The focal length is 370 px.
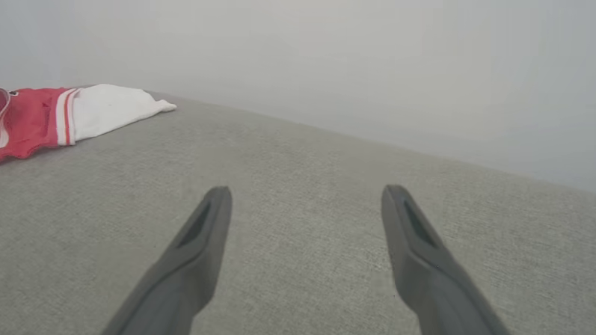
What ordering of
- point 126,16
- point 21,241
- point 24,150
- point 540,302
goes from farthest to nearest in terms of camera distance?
point 126,16 > point 24,150 > point 21,241 > point 540,302

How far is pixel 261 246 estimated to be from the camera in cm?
26.3

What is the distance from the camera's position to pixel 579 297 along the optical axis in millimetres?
223

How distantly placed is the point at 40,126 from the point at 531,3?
55.0cm

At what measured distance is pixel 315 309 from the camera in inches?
8.79

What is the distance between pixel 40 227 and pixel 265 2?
0.38 meters

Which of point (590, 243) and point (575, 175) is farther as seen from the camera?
point (575, 175)

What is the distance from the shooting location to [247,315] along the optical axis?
0.731 feet

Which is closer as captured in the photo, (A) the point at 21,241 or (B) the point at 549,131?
(A) the point at 21,241

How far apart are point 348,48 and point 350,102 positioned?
0.252 feet

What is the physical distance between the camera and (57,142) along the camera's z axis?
389 mm

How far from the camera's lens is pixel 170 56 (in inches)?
24.69

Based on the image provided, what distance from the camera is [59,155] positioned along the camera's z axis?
14.97 inches

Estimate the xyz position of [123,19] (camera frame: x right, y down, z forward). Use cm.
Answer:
(-30.8, -26.0, 63.1)

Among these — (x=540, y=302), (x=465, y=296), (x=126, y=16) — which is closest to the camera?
(x=465, y=296)

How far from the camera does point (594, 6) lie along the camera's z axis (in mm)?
349

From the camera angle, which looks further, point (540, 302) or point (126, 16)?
point (126, 16)

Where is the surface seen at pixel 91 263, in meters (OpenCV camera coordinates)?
(-0.143, 0.066, 0.262)

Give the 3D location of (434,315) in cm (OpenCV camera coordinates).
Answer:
(2.7, 2.9, 7.6)

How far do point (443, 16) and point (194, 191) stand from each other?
33.5cm

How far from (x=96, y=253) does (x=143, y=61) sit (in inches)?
19.22

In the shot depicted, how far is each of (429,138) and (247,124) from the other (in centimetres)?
24.8

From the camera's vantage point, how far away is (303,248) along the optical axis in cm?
26.0
